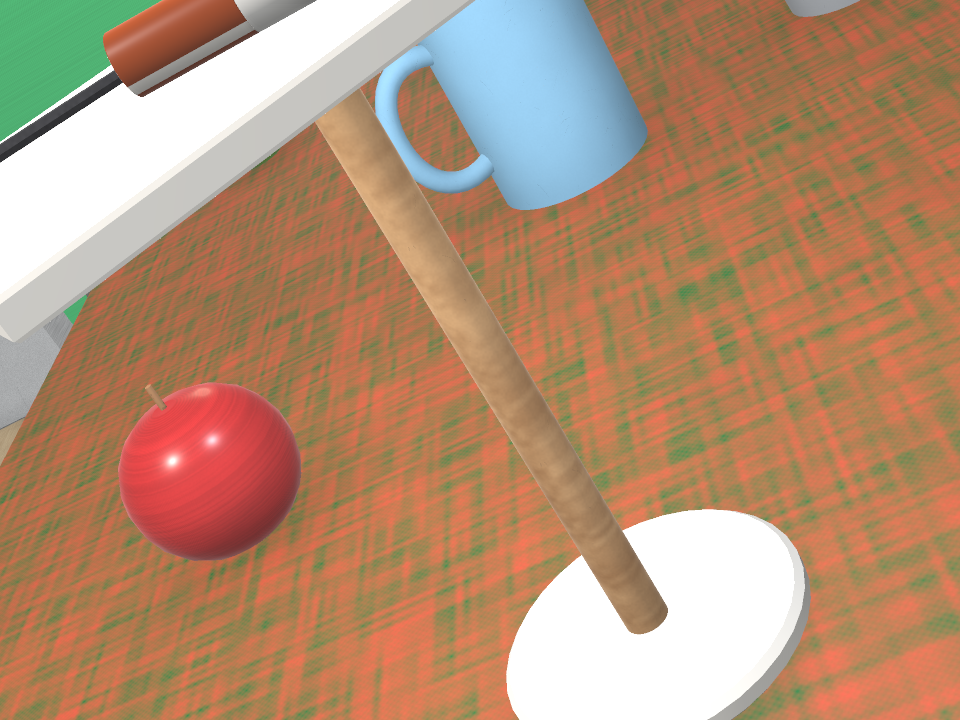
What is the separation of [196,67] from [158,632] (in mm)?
283

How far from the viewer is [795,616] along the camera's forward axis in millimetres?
353

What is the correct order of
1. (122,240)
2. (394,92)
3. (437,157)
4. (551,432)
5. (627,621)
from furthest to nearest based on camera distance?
1. (437,157)
2. (394,92)
3. (627,621)
4. (551,432)
5. (122,240)

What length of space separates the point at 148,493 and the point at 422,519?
0.317ft

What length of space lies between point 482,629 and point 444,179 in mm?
282

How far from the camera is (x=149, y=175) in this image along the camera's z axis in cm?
23.4

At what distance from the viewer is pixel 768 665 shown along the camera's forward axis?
0.34 m

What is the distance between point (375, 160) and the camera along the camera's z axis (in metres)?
0.31

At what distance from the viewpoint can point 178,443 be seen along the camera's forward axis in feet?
1.64

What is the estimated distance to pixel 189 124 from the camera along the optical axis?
25.0 centimetres

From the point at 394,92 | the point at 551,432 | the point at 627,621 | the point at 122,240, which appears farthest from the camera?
the point at 394,92

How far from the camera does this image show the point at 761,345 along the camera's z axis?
1.552ft

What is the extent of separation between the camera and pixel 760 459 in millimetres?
423

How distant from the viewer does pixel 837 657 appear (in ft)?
1.13

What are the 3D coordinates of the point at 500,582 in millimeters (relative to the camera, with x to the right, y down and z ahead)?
(6, 68, 438)

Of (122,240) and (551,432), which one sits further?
(551,432)

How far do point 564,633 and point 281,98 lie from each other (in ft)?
0.66

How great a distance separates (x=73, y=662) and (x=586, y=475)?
0.26m

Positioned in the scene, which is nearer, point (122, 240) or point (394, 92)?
point (122, 240)

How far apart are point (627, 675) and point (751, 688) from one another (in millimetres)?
35

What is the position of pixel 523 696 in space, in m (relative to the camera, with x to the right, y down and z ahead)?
(0.011, 0.088, 0.377)

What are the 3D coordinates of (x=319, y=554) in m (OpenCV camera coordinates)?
(-0.056, 0.068, 0.504)
